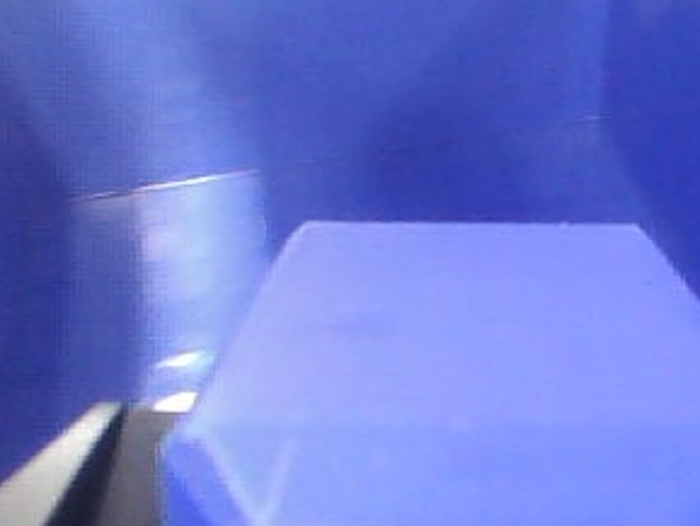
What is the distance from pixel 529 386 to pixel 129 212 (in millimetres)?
541

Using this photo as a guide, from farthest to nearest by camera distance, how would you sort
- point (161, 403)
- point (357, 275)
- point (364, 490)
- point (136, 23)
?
point (136, 23) → point (161, 403) → point (357, 275) → point (364, 490)

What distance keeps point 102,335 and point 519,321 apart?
0.467m

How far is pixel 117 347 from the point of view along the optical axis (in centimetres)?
54.1

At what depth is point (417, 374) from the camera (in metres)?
0.090

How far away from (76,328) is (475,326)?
0.475m

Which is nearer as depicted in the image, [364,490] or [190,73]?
[364,490]

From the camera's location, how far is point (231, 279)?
567 mm

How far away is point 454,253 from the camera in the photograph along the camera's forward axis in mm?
115

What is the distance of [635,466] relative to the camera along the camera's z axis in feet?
0.251

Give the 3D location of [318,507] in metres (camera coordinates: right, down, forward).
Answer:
(-0.002, 0.015, 0.075)

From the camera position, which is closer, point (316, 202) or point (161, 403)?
point (161, 403)

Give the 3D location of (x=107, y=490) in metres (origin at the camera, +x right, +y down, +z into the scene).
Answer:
(-0.021, 0.020, 0.107)

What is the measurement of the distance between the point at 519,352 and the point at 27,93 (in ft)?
1.734

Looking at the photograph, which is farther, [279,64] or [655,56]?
[279,64]

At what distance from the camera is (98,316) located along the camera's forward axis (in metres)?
0.558

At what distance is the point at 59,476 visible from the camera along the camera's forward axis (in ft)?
0.329

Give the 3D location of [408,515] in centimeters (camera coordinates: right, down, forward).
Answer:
(0.4, 1.5, 7.4)

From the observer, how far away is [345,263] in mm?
115

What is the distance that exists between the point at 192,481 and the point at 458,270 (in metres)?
0.041

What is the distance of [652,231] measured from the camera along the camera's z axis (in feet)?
1.844

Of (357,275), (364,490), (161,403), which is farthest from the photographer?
(161,403)

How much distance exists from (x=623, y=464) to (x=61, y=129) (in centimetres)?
55.3
